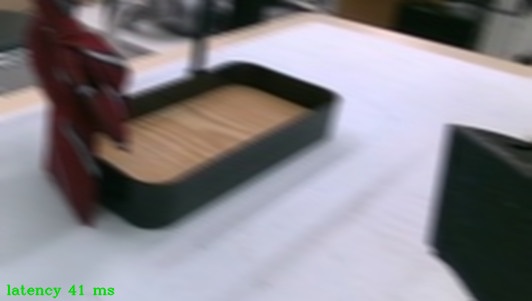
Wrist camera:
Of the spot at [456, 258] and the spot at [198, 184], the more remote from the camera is the spot at [198, 184].
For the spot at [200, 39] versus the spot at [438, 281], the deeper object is the spot at [200, 39].
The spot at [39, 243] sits 10.7 inches from the camera.
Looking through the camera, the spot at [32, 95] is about 17.4 inches away.
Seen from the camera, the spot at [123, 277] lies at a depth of 10.4 inches.
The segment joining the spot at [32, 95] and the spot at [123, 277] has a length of 9.7 inches.
